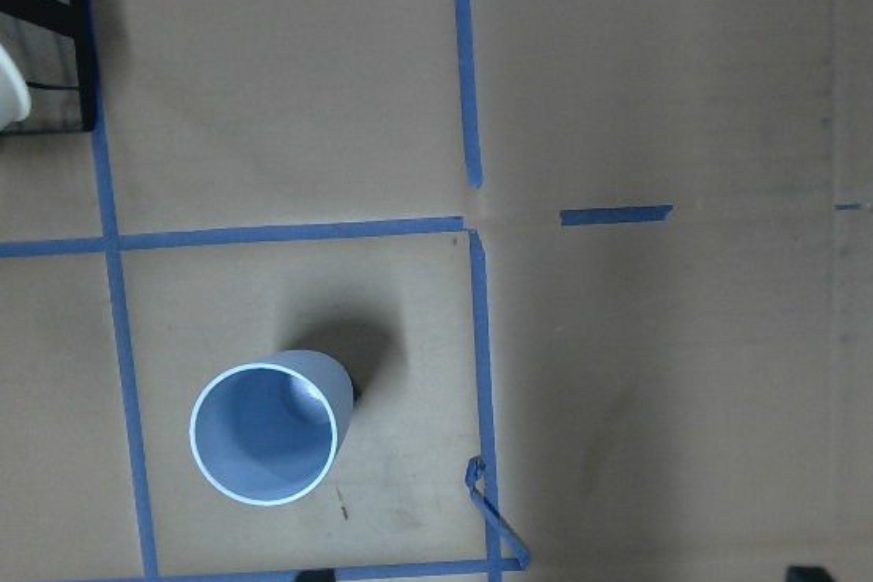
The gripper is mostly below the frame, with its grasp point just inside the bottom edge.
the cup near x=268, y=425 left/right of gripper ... Left.
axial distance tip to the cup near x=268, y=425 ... 0.309 meters.
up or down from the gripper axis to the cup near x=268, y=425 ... Down.
